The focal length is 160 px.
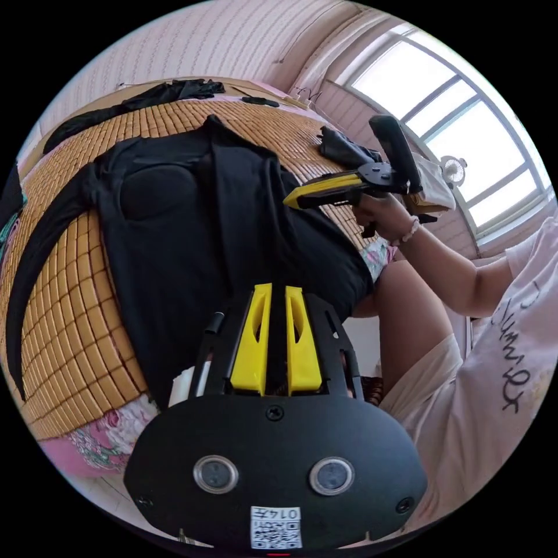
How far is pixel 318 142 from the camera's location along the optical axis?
54.8 cm

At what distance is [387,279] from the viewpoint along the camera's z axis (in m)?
0.406

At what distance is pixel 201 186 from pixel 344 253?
305mm

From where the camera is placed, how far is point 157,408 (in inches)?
4.96

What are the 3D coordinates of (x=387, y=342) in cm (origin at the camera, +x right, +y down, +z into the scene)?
(26.5, 14.2, 34.2)

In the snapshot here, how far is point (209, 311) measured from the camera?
19.0 cm

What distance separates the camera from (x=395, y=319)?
342 millimetres

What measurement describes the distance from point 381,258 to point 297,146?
18.65 inches

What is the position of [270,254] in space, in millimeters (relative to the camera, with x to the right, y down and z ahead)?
(-17, -46, 252)

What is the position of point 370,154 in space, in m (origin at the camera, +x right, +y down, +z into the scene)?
(0.409, -0.594, 0.541)

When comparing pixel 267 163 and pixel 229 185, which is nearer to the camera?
pixel 229 185

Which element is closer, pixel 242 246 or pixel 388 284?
pixel 242 246

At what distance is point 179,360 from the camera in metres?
0.157

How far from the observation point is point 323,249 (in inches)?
12.06

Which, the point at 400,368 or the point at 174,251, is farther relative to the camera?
the point at 400,368

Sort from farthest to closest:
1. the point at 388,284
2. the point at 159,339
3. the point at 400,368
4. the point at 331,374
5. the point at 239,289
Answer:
the point at 388,284, the point at 400,368, the point at 239,289, the point at 159,339, the point at 331,374

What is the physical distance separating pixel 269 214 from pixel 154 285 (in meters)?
0.210

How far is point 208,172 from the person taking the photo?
228 millimetres

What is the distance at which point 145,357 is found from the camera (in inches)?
5.41

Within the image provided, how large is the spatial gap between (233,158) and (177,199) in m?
0.157

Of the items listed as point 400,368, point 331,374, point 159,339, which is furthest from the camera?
point 400,368

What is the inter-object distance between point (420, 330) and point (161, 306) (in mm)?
482

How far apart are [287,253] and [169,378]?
24.4cm
